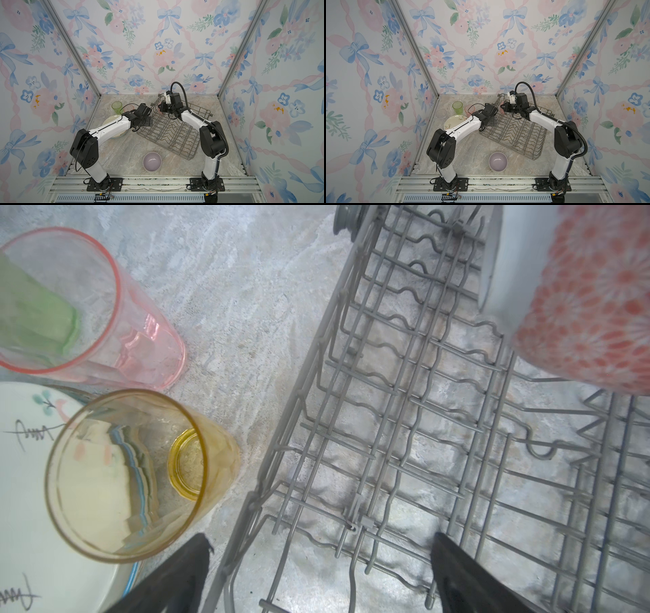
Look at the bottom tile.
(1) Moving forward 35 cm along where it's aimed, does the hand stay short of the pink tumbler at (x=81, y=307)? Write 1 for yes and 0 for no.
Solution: 0
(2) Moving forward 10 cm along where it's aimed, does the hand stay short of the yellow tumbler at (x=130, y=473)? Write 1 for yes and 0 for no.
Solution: 0
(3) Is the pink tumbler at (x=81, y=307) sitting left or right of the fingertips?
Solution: Pretty sure it's left.
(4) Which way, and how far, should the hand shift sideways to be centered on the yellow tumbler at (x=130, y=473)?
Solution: Around 138 mm to the left.
